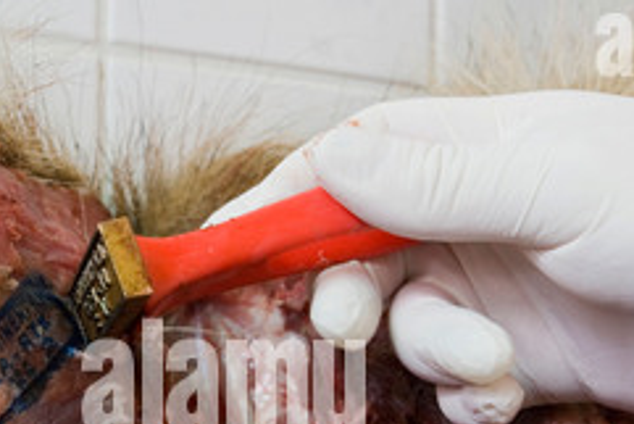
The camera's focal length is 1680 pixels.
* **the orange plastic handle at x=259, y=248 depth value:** 19 in
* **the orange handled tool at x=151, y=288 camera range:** 18 in
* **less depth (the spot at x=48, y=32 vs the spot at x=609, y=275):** the spot at x=609, y=275
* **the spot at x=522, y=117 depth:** 21 in
